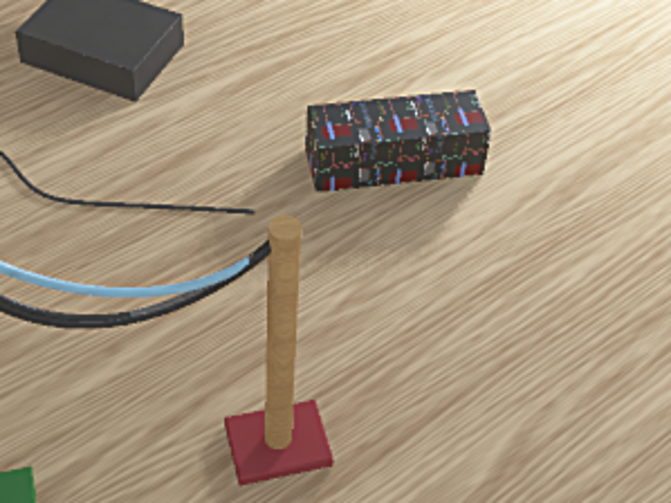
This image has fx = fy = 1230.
Question: From the camera's point of view, is the point at 164,308 or the box at pixel 99,39 farther away? Answer in a sentence.
Answer: The box at pixel 99,39 is the more distant one.

Question: Need the closer of the point at 277,468 and the point at 52,39 to the camera. Answer in a sentence.
Answer: That would be the point at 277,468.

Question: What is the distance between the camera and the point at 268,391? (in metres) Tell me briefly.
Answer: Approximately 1.14 m.

Question: Can you tell how far the point at 84,66 is from the camera? (in metres) Answer in a sentence.
Answer: I'd say 1.53 m.

Question: Compute the depth of the point at 97,3 in camera coordinates. (in metres) Tell me briefly.
Answer: Approximately 1.58 m.

Question: Depth to the point at 557,218, please. (in metres) Answer in a sentence.
Answer: It's roughly 1.44 m from the lens.

Question: The point at 268,391 to the box at pixel 99,39, how far? (in metres) Tell me briefly.
Answer: approx 0.60 m

